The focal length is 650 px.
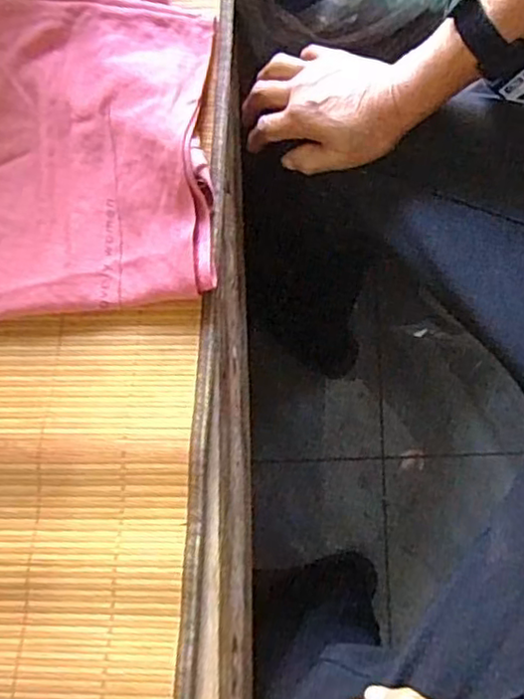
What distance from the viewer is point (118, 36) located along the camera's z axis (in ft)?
1.506

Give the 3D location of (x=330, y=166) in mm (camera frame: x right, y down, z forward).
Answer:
(54, -140, 474)

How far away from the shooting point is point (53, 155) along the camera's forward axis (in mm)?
457

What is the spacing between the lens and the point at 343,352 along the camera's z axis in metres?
0.929

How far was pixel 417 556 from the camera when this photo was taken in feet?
2.799

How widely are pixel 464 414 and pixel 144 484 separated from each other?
0.591 meters

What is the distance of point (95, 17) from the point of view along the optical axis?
46.1 cm

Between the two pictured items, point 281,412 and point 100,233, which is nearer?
point 100,233

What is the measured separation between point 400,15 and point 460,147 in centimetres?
18.0

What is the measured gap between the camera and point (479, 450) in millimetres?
874

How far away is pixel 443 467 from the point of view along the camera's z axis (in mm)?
880

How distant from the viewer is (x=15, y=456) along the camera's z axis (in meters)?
0.433

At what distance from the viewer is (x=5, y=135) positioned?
18.42 inches

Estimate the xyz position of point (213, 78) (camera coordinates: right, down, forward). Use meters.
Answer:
(-0.032, -0.196, 0.457)

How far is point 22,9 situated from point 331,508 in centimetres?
66.5

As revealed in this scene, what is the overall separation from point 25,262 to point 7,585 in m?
0.194

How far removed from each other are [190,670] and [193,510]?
8.4 cm

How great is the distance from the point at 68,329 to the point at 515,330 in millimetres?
296

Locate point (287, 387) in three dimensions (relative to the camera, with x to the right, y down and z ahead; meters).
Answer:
(0.045, 0.045, 0.919)
